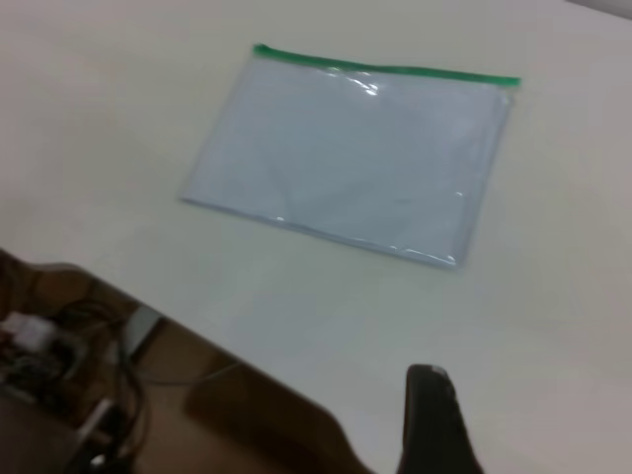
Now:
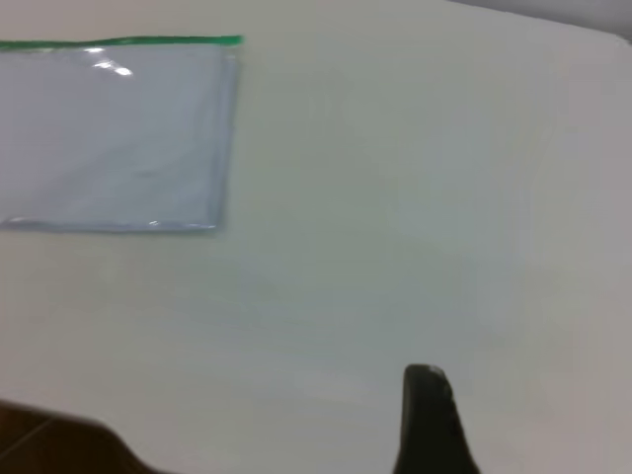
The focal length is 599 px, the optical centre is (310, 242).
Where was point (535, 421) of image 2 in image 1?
out of view
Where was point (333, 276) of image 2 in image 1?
[559, 341]
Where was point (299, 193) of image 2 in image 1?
[543, 250]
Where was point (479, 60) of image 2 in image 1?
out of view
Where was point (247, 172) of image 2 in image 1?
[495, 218]
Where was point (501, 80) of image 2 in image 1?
out of view
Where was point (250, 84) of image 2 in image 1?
[517, 129]
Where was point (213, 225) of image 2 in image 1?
[453, 263]
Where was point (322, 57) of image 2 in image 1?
[598, 112]
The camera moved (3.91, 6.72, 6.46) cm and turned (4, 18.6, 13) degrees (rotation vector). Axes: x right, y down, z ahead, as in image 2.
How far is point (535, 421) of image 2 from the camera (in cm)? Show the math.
Same point in image 1: out of view, so can't triangulate
Depth ~ 46.2 cm
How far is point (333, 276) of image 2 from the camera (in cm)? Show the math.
Same point in image 1: (559, 341)
Lens distortion: small
Corrected for the turn = (559, 341) rotated by (-4, -18.6, -13) degrees = (373, 341)
Parallax in y = 341 - 276 = 65 px
Pixels from centre = 341 - 242 = 99 px
Depth = (focal length * move down - pixels from centre * move ahead) / parallax = (599 * 6.72 - 99 * 6.46) / 65 = (4025.28 - 639.54) / 65 = 3385.74 / 65 = 52.1 cm
